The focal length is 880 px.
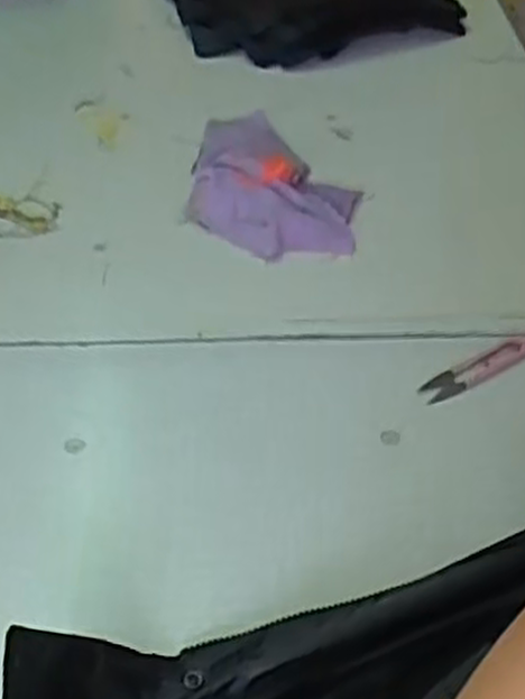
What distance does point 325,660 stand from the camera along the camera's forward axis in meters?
0.46

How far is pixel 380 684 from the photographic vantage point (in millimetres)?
449

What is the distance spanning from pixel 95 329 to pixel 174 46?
0.50 metres

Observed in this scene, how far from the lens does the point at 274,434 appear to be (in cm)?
62.1

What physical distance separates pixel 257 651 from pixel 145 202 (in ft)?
1.65

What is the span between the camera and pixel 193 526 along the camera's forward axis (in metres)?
0.56

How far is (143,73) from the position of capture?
1030mm

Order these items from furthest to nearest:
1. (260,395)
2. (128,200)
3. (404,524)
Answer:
(128,200) > (260,395) > (404,524)

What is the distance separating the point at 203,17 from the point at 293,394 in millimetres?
634

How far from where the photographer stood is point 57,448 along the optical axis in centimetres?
61.1

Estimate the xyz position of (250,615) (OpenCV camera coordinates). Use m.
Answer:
(-0.007, 0.159, 0.513)

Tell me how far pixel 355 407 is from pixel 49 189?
1.295 feet

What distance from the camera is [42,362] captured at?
679mm

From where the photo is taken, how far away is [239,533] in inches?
21.86

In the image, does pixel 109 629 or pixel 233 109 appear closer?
pixel 109 629

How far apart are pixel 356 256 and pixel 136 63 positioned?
1.360 feet

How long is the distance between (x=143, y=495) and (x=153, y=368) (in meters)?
0.12

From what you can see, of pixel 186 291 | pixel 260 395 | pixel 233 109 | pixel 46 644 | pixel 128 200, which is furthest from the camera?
pixel 233 109

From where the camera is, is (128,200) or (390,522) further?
(128,200)

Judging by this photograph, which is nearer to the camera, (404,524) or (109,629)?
(109,629)

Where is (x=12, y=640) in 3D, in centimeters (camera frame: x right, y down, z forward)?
(-12.7, 14.8, 43.7)

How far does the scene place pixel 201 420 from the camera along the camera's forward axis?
0.63 metres

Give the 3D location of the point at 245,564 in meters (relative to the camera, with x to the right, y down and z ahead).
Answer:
(-0.011, 0.135, 0.540)
